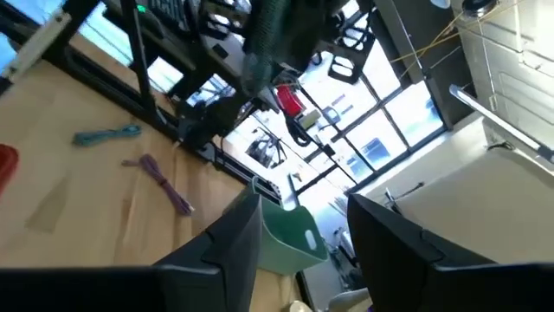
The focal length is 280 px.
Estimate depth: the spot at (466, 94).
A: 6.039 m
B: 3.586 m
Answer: B
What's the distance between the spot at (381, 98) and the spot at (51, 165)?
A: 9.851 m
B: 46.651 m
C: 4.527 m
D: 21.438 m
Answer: C
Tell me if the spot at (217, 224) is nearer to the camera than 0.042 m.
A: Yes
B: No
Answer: B
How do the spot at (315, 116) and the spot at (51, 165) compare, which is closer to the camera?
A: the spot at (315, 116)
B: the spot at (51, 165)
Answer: B
